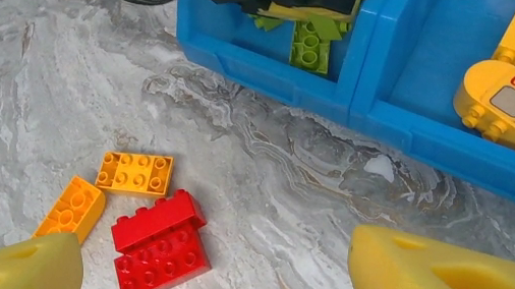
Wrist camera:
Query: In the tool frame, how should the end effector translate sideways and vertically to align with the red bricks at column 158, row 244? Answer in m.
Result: The gripper should go 0.038m left and 0.145m down.
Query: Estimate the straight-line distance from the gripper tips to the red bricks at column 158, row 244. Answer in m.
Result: The gap is 0.207m.
